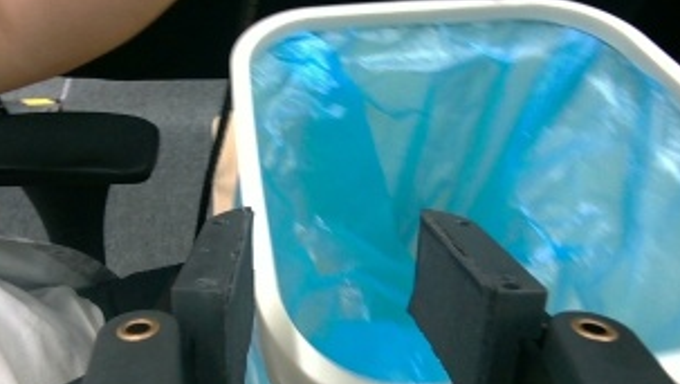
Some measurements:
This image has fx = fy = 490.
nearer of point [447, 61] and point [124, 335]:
point [124, 335]
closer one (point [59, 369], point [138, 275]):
point [59, 369]
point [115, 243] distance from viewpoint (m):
1.171
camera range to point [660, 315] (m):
0.209
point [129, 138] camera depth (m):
0.488
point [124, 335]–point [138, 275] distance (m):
0.532
